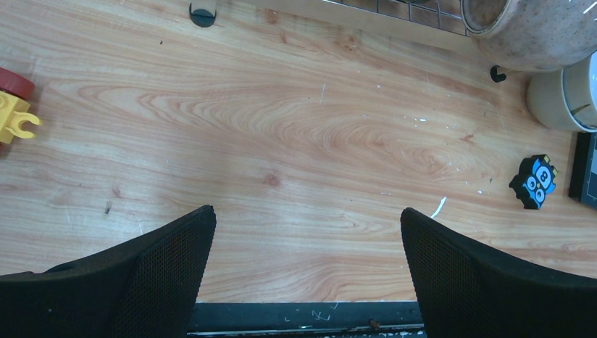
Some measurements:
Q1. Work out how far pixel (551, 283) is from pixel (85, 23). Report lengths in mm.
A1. about 328 mm

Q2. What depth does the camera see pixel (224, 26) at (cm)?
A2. about 29.4 cm

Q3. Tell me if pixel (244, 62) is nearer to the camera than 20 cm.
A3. no

